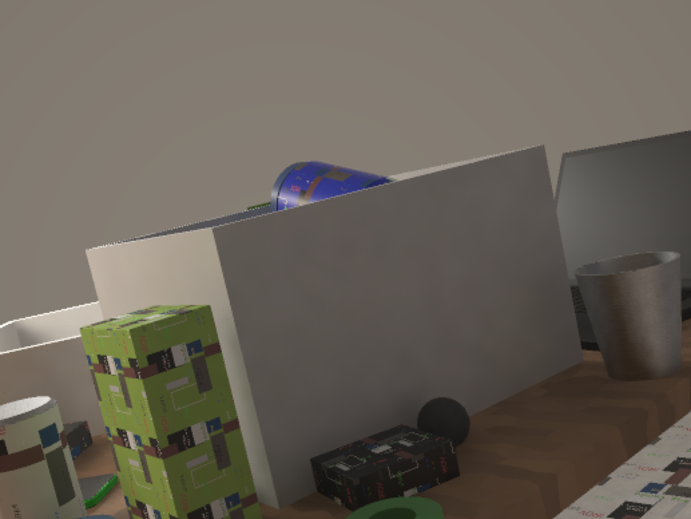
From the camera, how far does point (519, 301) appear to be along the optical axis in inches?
31.92

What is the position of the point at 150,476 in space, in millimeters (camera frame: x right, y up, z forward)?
(-133, -148, 564)

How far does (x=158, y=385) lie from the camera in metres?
0.54

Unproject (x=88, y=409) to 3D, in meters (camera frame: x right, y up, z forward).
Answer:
(-0.304, -0.178, 0.977)

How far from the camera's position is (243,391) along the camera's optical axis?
0.64m

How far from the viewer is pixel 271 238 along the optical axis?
0.65 meters

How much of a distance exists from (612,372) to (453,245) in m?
0.19

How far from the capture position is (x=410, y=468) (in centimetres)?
60.9

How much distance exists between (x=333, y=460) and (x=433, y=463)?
7.5 centimetres

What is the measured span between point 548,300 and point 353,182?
226mm

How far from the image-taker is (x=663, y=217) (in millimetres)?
1098

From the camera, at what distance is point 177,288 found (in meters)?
0.68

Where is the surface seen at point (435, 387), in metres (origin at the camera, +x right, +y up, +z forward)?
(0.078, -0.112, 0.740)

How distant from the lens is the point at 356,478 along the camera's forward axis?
589 mm

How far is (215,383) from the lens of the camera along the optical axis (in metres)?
0.57
